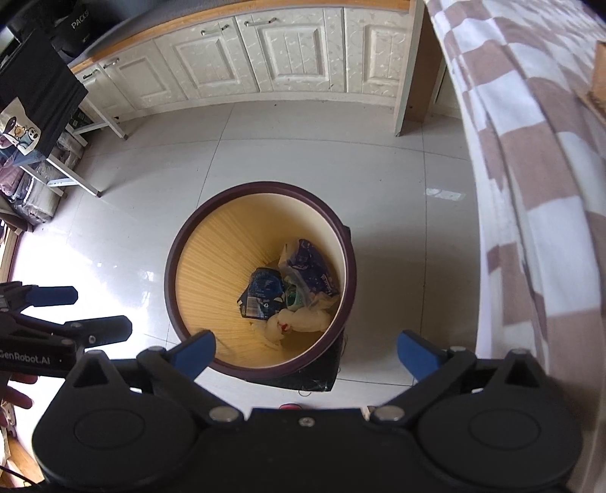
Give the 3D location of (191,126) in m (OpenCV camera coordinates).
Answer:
(-0.517, -0.603, 1.057)

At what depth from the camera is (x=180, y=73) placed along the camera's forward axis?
86.4 centimetres

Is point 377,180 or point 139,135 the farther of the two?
point 139,135

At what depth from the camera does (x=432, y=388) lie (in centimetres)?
6.5

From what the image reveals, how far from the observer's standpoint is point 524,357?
72 mm

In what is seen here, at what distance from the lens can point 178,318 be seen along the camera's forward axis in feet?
1.076

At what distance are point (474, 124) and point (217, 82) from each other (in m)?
1.137

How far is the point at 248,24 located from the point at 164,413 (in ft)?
3.303

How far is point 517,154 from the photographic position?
0.089 metres

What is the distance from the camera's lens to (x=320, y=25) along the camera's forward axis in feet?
2.105

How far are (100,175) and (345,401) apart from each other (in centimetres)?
146.4

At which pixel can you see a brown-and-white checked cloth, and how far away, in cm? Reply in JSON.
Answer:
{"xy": [530, 152], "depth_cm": 8.3}

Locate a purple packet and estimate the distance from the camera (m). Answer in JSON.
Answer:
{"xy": [311, 269], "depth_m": 0.490}

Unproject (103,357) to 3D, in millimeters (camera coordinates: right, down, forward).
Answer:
(-64, 29, 68)

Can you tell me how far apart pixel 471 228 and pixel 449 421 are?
925mm

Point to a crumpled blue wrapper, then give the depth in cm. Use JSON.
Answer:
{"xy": [261, 292], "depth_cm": 53.2}

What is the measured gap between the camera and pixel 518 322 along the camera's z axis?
84 millimetres

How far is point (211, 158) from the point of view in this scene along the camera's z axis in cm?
99.2

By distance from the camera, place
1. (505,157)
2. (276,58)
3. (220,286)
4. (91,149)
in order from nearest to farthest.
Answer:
(505,157)
(220,286)
(276,58)
(91,149)

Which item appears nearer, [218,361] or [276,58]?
[218,361]
